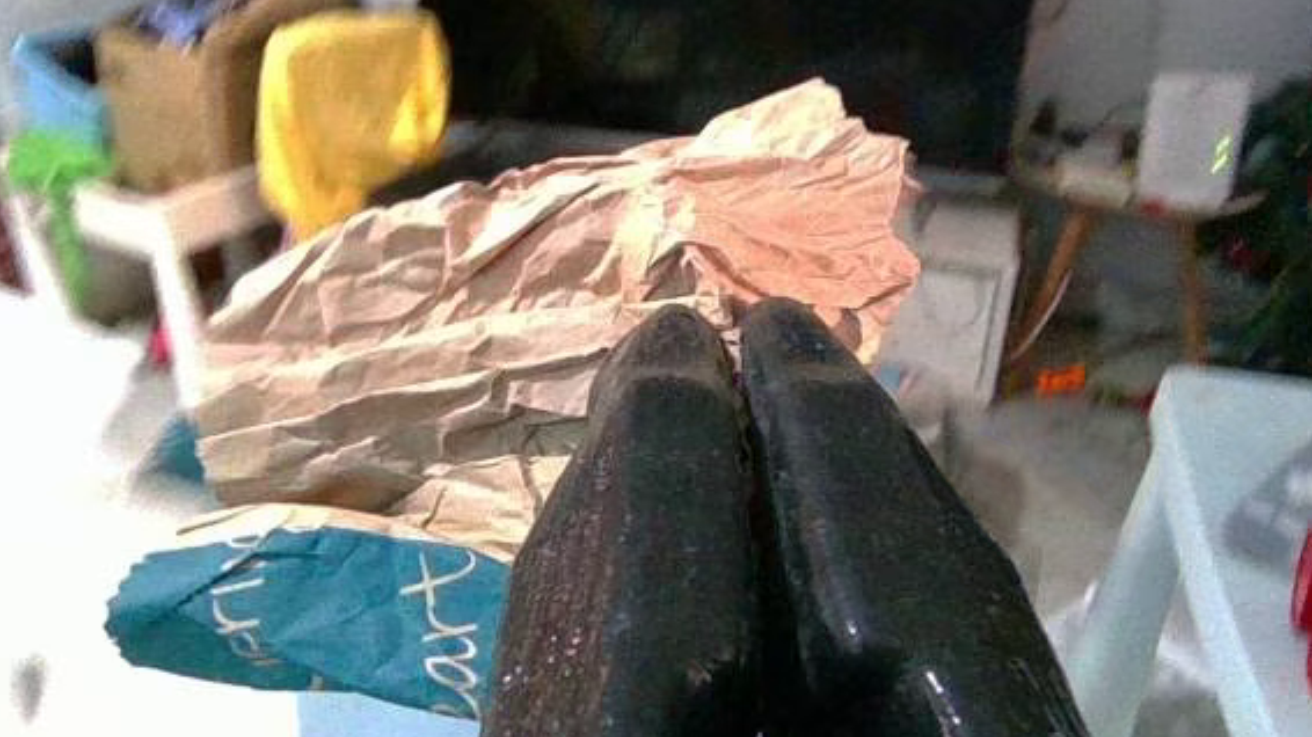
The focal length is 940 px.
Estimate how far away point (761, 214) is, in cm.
13.4
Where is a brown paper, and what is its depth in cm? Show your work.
Location: (399, 367)
Edges: (201, 454), (891, 236)
Apparent size = sqrt((891 - 201)^2 + (454 - 236)^2) = 724 px
Real size ≈ 9.8 cm
Distance from the camera = focal length * real size / apparent size = 940 * 9.8 / 724 = 12.7 cm
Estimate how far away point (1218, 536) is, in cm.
66.3
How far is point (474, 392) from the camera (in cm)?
12.2
